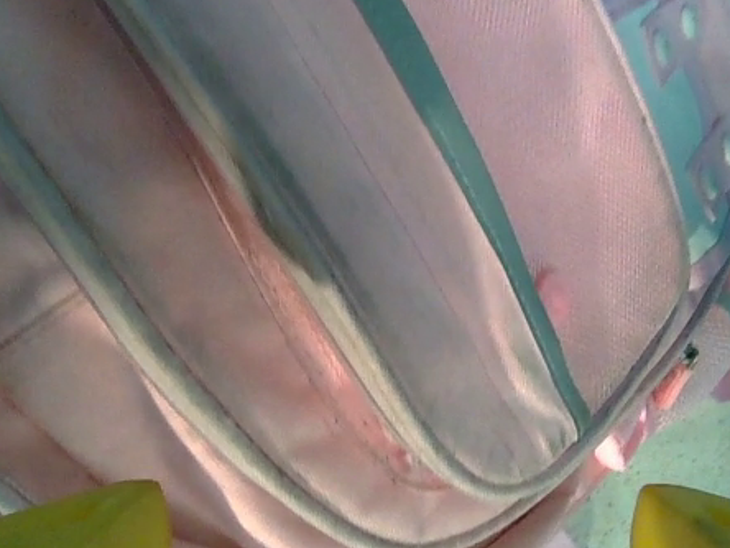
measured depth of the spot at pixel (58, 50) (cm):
13.2
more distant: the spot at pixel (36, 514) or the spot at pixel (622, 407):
spot at pixel (622, 407)
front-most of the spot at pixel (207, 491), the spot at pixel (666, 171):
spot at pixel (207, 491)
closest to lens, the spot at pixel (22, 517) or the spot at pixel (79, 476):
spot at pixel (22, 517)
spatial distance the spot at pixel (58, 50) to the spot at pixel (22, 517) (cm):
9.4
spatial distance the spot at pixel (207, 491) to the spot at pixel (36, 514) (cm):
7.5
